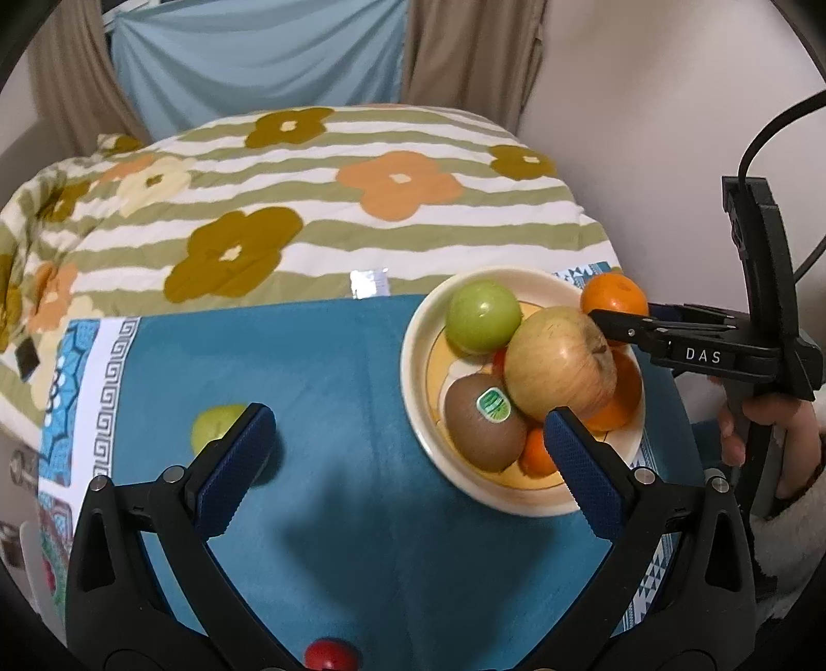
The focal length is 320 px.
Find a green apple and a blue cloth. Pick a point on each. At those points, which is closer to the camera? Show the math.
Green apple: pixel (483, 310), depth ≈ 21.4 cm
Blue cloth: pixel (271, 64), depth ≈ 89.5 cm
Depths: 21.4 < 89.5
Closer: green apple
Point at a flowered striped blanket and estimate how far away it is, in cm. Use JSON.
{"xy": [253, 208], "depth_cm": 58.8}
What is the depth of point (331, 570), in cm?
14.8
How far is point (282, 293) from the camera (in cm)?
47.0
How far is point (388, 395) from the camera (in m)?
0.223
